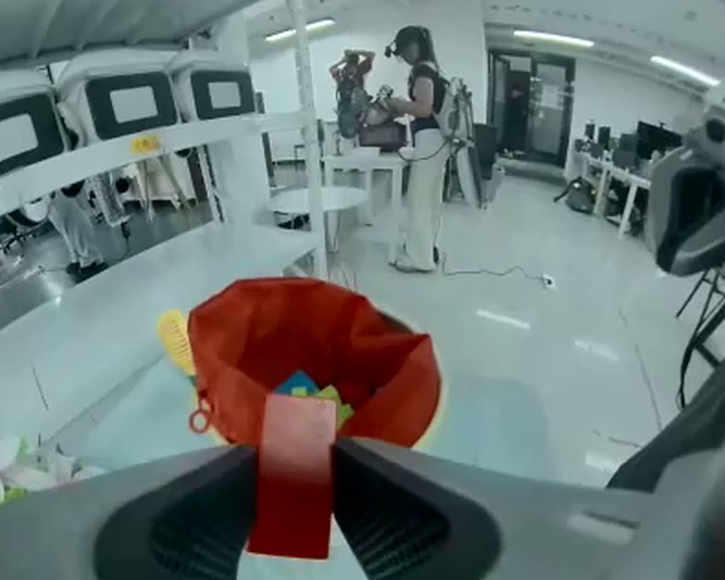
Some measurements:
Which lies at the greater depth: the surface at (145, 459) or the flat red block located at (296, 479)?
Answer:
the surface at (145, 459)
Which lies at the greater depth: the red liner located at (322, 353) or the surface at (208, 331)?
Answer:
the red liner located at (322, 353)
Which lies at the greater depth: the surface at (509, 347) or the surface at (281, 85)?
Answer:
the surface at (281, 85)
Which lies at the greater depth: the surface at (415, 461) or the surface at (476, 272)?
Answer:
the surface at (476, 272)
From the camera, how far is the surface at (267, 303) in centimetres?
Answer:
~23.8 centimeters
